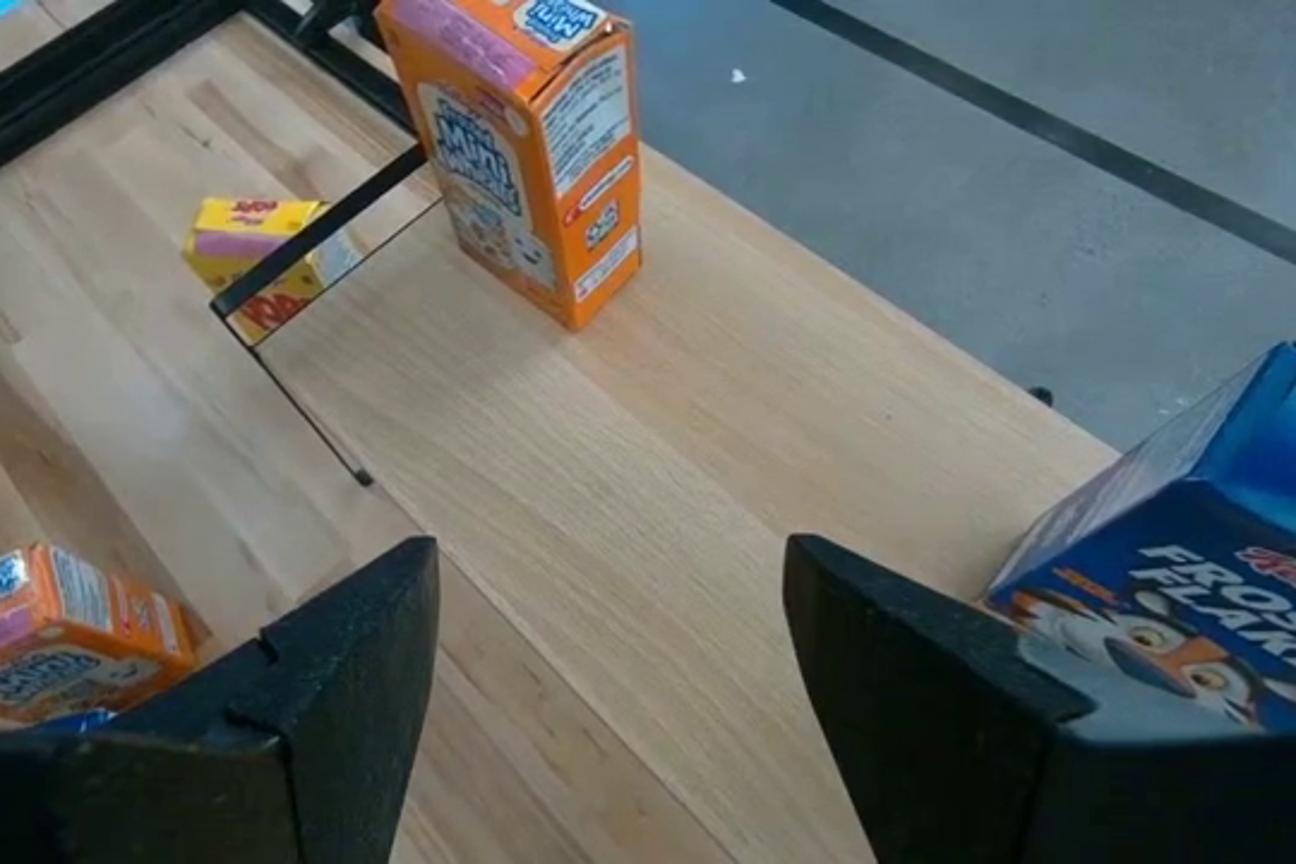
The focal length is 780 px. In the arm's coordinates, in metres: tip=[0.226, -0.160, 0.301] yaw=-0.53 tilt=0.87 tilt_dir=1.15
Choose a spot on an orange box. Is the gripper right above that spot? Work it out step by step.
Orange box: pixel (39, 639)
Going straight down, the gripper lands at: (643, 732)
Gap right in the picture ≈ -0.253 m
Gap up in the picture ≈ 0.042 m
Picture right, in the arm's axes = (cos(yaw), sin(yaw)) = (cos(-0.53), sin(-0.53)) = (0.863, -0.506)
Picture up, in the arm's axes = (-sin(yaw), cos(yaw)) = (0.506, 0.863)
Move = gap right · picture right + gap up · picture up = -0.253 · (0.863, -0.506) + 0.042 · (0.506, 0.863) = (-0.197, 0.164) m
Goal = tip + move = (0.226, -0.160) + (-0.197, 0.164) = (0.029, 0.004) m
Length of the move = √((-0.197)² + 0.164²) = 0.256 m
Lined up (within 0.02 m)? 0.256 ≥ 0.02, so no
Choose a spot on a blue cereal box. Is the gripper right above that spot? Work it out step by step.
Blue cereal box: pixel (1148, 577)
Going straight down, the gripper lands at: (643, 732)
Gap right in the picture ≈ 0.119 m
Gap up in the picture ≈ 0.021 m
Picture right, in the arm's axes = (cos(yaw), sin(yaw)) = (cos(-0.53), sin(-0.53)) = (0.863, -0.506)
Picture up, in the arm's axes = (-sin(yaw), cos(yaw)) = (0.506, 0.863)
Move = gap right · picture right + gap up · picture up = 0.119 · (0.863, -0.506) + 0.021 · (0.506, 0.863) = (0.113, -0.042) m
Goal = tip + move = (0.226, -0.160) + (0.113, -0.042) = (0.339, -0.202) m
Length of the move = √(0.113² + (-0.042)²) = 0.121 m
Lined up (within 0.02 m)? 0.121 ≥ 0.02, so no
